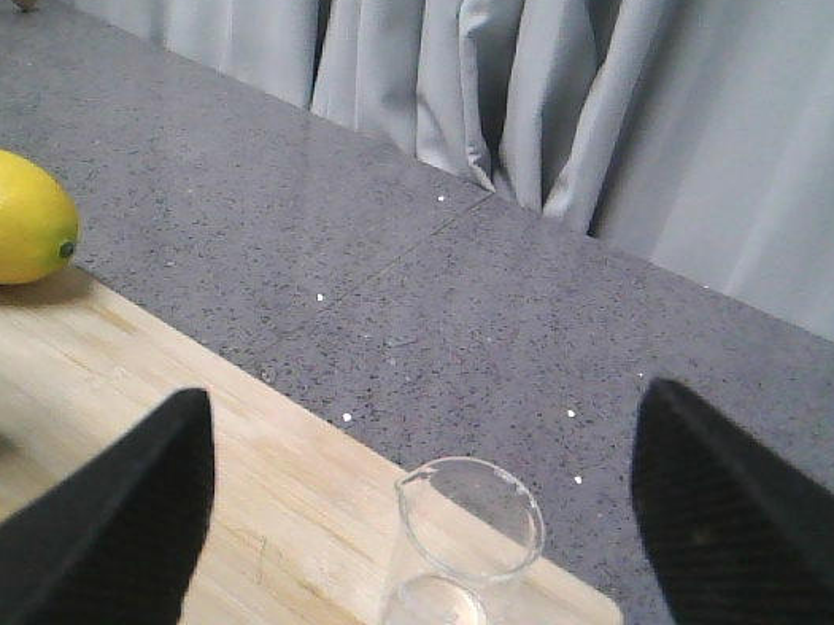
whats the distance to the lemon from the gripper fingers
Roughly 0.322m.
